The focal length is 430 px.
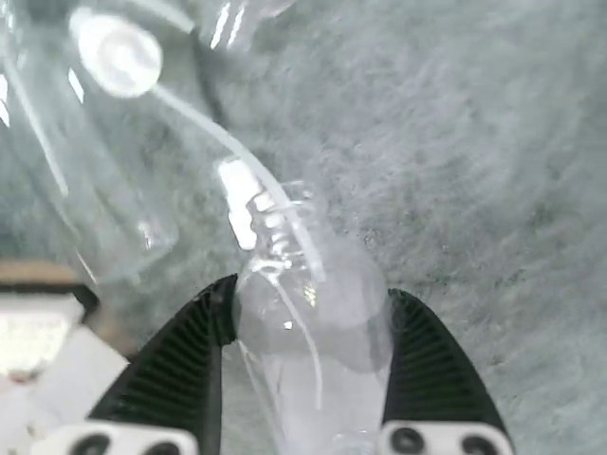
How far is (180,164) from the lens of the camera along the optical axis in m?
0.197

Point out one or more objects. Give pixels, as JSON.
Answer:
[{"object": "clear bottle", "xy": [308, 327]}]

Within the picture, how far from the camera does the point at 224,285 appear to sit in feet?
0.426

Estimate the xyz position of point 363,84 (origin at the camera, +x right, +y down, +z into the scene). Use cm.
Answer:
(2.2, -6.2, 18.6)

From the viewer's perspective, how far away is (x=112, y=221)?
20.6cm

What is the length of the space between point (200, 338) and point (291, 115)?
0.117 m

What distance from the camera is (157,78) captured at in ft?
0.594

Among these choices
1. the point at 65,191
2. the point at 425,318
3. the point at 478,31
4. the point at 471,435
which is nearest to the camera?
the point at 471,435

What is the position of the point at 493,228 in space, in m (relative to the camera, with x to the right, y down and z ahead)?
(0.090, 0.000, 0.214)

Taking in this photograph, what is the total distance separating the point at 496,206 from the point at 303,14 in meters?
0.125

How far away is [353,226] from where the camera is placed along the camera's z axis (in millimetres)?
212

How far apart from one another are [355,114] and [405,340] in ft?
0.380

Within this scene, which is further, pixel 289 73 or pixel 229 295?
pixel 289 73

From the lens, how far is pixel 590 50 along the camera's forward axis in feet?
0.594

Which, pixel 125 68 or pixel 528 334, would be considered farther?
pixel 528 334

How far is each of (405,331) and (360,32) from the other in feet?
0.418

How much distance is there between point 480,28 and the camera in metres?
0.178

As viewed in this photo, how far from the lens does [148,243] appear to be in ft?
0.695
